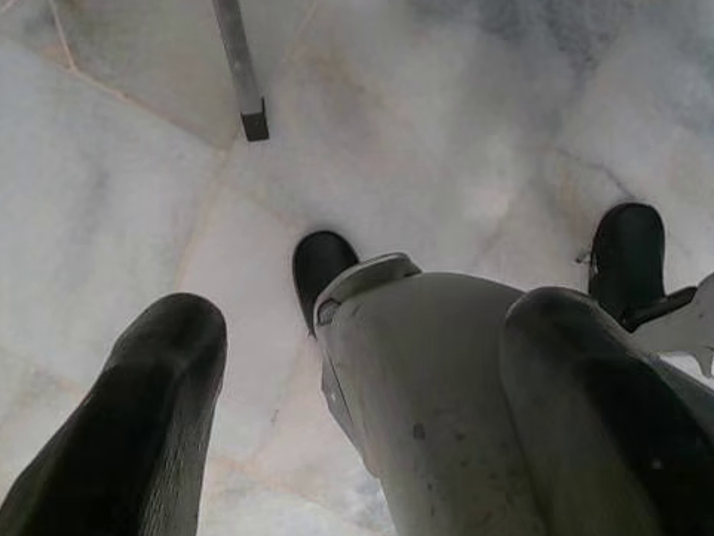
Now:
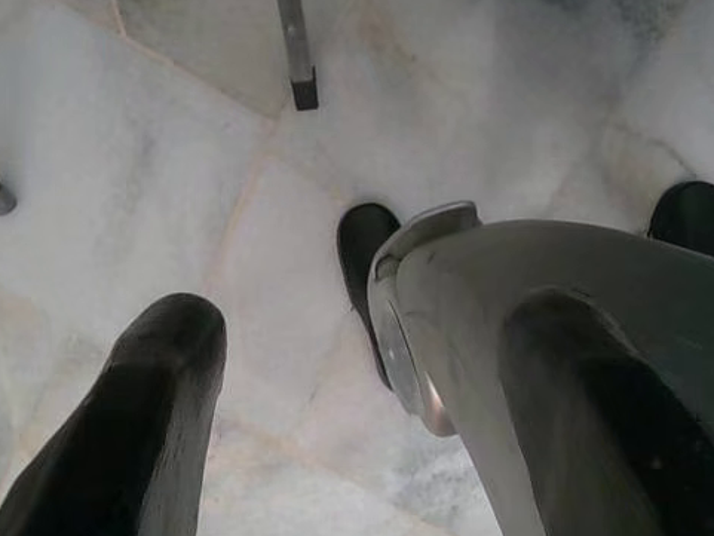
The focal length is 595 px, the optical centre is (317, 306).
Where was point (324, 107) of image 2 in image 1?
[275, 138]
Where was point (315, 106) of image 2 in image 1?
[266, 136]
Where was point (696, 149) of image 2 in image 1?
[633, 171]
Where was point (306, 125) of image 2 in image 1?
[258, 155]
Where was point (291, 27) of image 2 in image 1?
[237, 64]
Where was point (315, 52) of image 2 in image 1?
[264, 85]
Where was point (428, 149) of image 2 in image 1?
[378, 176]
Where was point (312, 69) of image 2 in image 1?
[261, 101]
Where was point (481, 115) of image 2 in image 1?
[429, 142]
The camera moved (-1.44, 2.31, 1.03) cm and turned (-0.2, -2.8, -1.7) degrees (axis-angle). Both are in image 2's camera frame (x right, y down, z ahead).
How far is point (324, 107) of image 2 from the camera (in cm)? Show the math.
In image 1: (275, 138)
Lens distortion: small
Corrected for the turn = (275, 138) rotated by (0.2, 2.8, 1.7) degrees = (309, 135)
Disparity in y = 135 - 107 = 28 px
Pixels from centre = 135 - 306 = -171 px
Depth = (focal length * move down - pixels from centre * move ahead) / disparity = (595 * 2.31 - (-171) * 1.03) / 28 = (1374.45 - (-176.13)) / 28 = 1550.58 / 28 = 55.4 cm
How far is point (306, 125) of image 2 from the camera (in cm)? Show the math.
In image 1: (258, 155)
Lens distortion: small
Corrected for the turn = (258, 155) rotated by (0.2, 2.8, 1.7) degrees = (292, 152)
Disparity in y = 152 - 125 = 27 px
Pixels from centre = 152 - 306 = -154 px
Depth = (focal length * move down - pixels from centre * move ahead) / disparity = (595 * 2.31 - (-154) * 1.03) / 27 = (1374.45 - (-158.62)) / 27 = 1533.07 / 27 = 56.8 cm
